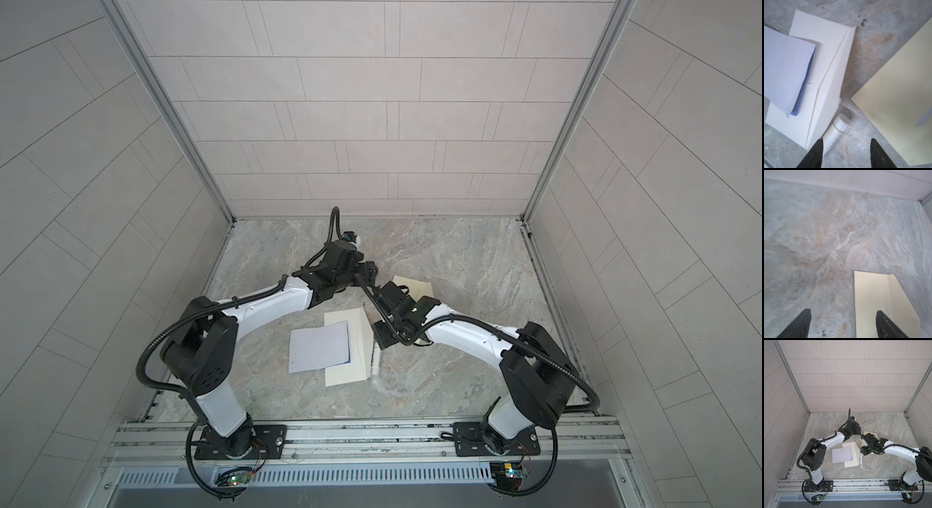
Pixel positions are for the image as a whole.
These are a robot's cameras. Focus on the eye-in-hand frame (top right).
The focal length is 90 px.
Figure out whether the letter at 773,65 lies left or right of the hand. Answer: Left
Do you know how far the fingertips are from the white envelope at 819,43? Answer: 15.2 centimetres
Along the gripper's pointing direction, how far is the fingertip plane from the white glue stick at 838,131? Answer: 4.1 centimetres
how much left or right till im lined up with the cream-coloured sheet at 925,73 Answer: 11.6 centimetres to the right
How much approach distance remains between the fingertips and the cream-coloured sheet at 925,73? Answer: 6.6 centimetres
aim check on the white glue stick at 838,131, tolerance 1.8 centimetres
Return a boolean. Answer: False
